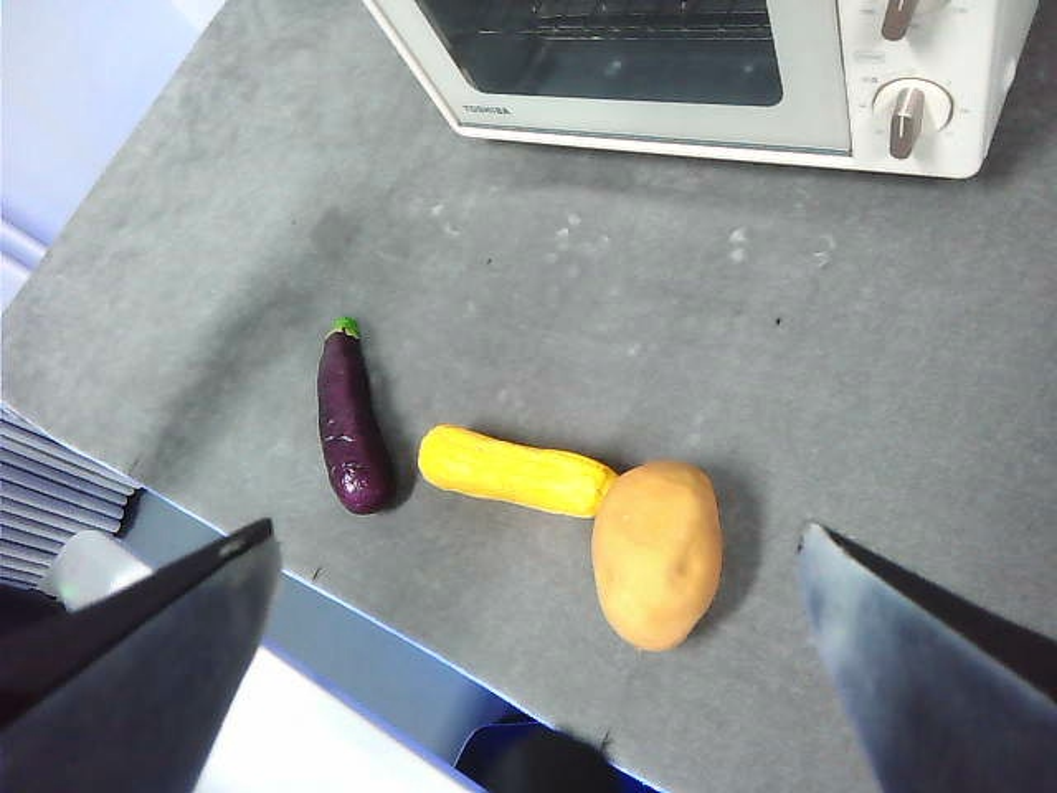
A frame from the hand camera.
The object referred to as the potato is roughly 9.0 cm long.
To fit around the potato, the fingers should spread 6.1 cm.
The depth at the potato is 34.6 cm.
